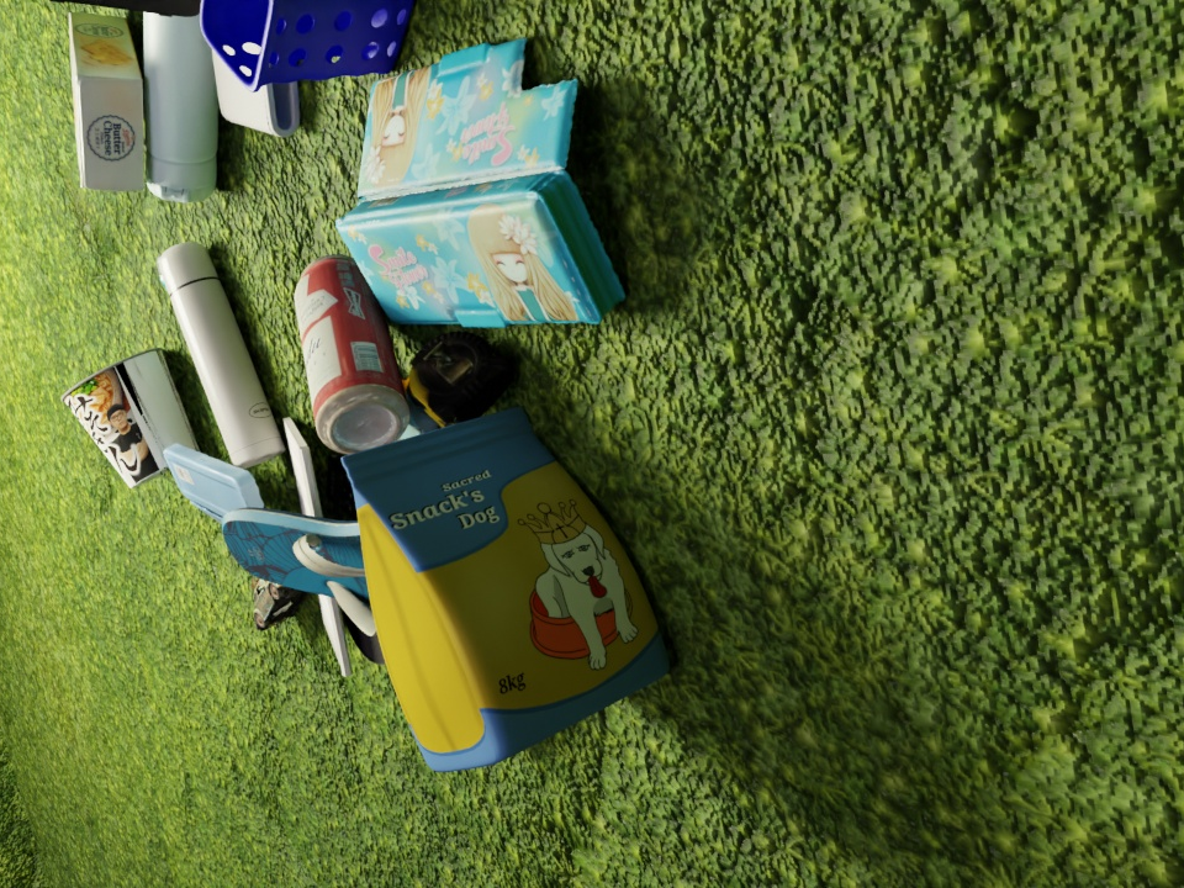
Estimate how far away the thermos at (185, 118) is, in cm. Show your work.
Edge pixels: (178, 16), (185, 201)
Actual size across the line of sight ≈ 16.4 cm
Apparent size = sqrt((185 - 178)^2 + (201 - 16)^2) = 185 px
Focal length ≈ 1130 px
Distance = focal length * actual size / apparent size = 1130 * 16.4 / 185 = 100.2 cm
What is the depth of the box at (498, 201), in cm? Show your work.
Edge pixels: (337, 230), (597, 230)
Actual size across the line of sight ≈ 16.9 cm
Apparent size = 597 - 337 = 260 px
Distance = focal length * actual size / apparent size = 1130 * 16.9 / 260 = 73.5 cm
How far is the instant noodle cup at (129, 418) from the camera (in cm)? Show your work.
Edge pixels: (105, 367), (165, 469)
Actual size across the line of sight ≈ 13.1 cm
Apparent size = sqrt((165 - 105)^2 + (469 - 367)^2) = 118 px
Distance = focal length * actual size / apparent size = 1130 * 13.1 / 118 = 125.4 cm
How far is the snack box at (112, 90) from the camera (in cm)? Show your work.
Edge pixels: (101, 14), (115, 191)
Actual size across the line of sight ≈ 16.7 cm
Apparent size = sqrt((115 - 101)^2 + (191 - 14)^2) = 178 px
Distance = focal length * actual size / apparent size = 1130 * 16.7 / 178 = 106.0 cm
